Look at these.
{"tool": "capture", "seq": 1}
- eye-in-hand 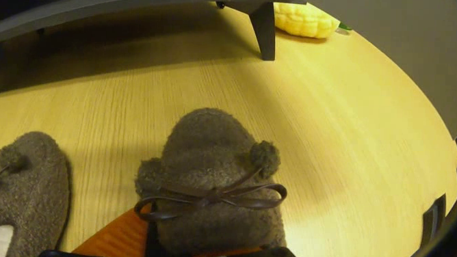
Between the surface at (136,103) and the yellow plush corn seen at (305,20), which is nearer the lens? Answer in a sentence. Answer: Comparing the yellow plush corn seen at (305,20) and the surface at (136,103), the smaller distance from the camera belongs to the surface at (136,103).
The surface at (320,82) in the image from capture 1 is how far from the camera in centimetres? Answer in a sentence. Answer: The distance between the lens and the surface at (320,82) in the image from capture 1 is 31 centimeters.
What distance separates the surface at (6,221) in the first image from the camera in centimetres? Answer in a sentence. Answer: Seen from the camera, the surface at (6,221) in the first image lies at a depth of 7 centimeters.
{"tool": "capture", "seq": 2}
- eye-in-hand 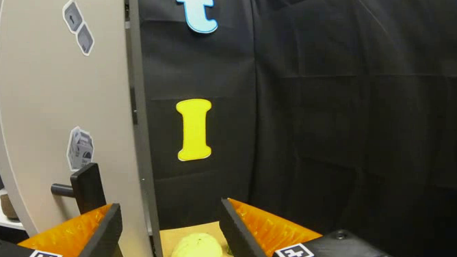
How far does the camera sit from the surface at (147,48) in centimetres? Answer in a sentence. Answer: The image puts the surface at (147,48) at a depth of 86 centimeters.
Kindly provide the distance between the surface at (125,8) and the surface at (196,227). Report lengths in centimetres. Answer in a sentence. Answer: The surface at (125,8) and the surface at (196,227) sit about 96 centimeters from each other.
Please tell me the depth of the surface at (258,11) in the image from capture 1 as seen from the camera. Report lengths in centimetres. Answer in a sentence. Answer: The distance from the camera to the surface at (258,11) in the image from capture 1 is 27 centimeters.
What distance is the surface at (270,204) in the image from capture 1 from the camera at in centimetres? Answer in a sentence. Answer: The surface at (270,204) in the image from capture 1 has a depth from the camera of 11 centimeters.
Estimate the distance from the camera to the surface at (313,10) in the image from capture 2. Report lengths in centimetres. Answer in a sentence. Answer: The surface at (313,10) in the image from capture 2 has a depth from the camera of 76 centimeters.
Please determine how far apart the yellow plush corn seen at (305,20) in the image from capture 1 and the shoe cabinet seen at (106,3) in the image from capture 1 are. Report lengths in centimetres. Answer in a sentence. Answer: The distance from the yellow plush corn seen at (305,20) in the image from capture 1 to the shoe cabinet seen at (106,3) in the image from capture 1 is 36 centimeters.
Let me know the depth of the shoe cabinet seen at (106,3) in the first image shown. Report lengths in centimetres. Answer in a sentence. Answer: In camera coordinates, the shoe cabinet seen at (106,3) in the first image shown has a depth of 16 centimeters.
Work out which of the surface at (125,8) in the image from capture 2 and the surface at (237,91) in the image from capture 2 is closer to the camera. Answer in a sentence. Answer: When the surface at (125,8) in the image from capture 2 and the surface at (237,91) in the image from capture 2 are compared by distance to the camera, the closer is the surface at (125,8) in the image from capture 2.
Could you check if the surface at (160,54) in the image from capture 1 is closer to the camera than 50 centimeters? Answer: yes
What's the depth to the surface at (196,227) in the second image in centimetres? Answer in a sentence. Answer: The z-distance from the camera to the surface at (196,227) in the second image is 89 centimeters.
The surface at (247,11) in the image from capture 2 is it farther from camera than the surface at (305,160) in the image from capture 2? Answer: yes
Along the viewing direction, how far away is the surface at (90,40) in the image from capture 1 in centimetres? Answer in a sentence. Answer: The depth at the surface at (90,40) in the image from capture 1 is 33 centimeters.
